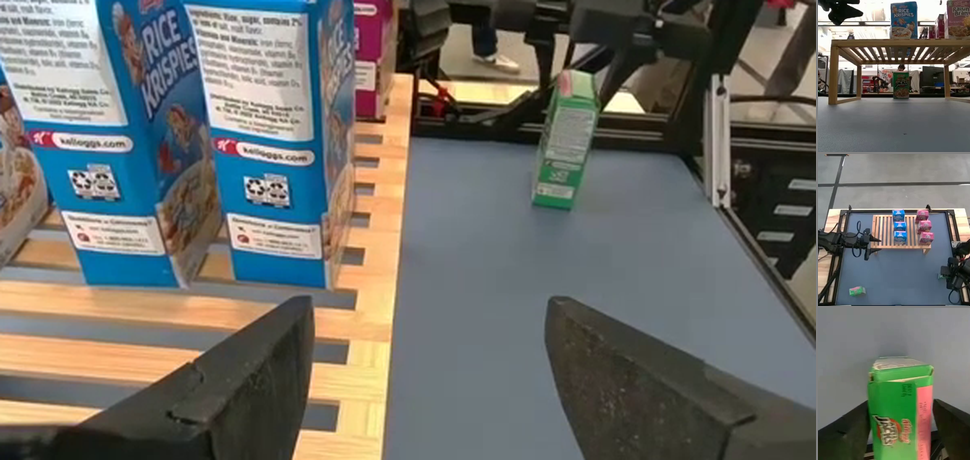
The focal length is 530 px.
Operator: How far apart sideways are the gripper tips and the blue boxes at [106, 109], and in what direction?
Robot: Looks like 98 mm left.
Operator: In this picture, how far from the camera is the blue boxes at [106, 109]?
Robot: Its depth is about 163 mm.
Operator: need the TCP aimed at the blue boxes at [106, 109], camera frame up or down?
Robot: In the picture, up.
